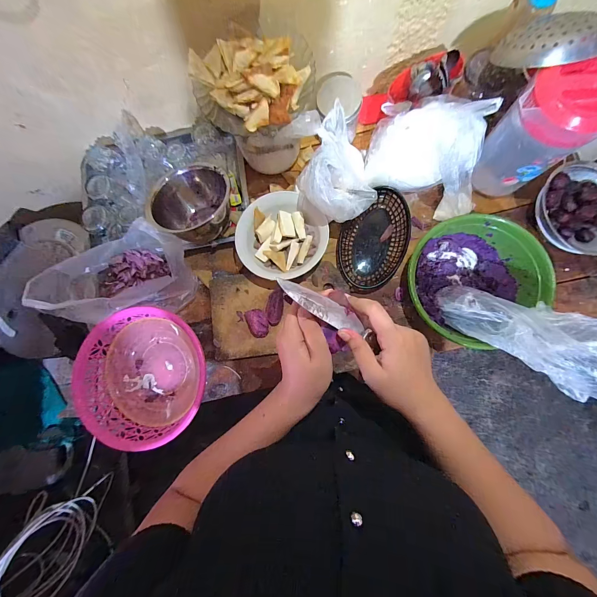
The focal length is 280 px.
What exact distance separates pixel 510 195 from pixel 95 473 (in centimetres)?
151.4

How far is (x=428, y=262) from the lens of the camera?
0.543 m

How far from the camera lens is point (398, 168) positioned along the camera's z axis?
1.839ft

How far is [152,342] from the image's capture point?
1.989ft

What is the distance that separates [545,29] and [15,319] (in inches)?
46.26

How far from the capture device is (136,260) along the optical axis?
59.7 centimetres

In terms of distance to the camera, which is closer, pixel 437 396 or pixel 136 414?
pixel 437 396

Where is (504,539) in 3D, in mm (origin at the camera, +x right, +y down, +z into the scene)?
(200, 234, 273)

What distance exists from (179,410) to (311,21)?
742 mm

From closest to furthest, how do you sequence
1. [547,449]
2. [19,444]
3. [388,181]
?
[388,181], [19,444], [547,449]

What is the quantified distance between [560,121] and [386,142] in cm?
24.8

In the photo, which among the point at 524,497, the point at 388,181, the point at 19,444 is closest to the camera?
the point at 524,497

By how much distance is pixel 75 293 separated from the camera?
58.2cm

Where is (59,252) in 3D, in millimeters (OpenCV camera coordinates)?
(-629, -122, 741)

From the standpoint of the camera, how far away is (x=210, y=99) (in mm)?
437

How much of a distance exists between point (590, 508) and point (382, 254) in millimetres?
1520

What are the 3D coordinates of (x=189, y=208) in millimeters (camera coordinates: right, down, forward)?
(-238, -195, 612)

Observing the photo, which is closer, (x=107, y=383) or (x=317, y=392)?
(x=317, y=392)

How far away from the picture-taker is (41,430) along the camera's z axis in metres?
1.066

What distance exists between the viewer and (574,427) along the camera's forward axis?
1.196 meters

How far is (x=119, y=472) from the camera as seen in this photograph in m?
1.080

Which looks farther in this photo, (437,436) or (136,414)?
(136,414)

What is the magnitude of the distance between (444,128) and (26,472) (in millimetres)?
1650
